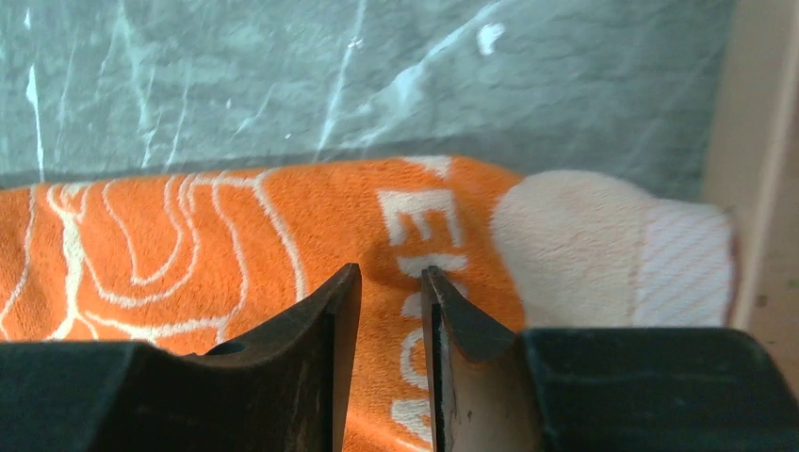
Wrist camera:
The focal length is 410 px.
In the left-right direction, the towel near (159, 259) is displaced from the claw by 11cm to the left.
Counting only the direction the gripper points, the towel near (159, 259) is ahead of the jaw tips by 3cm.
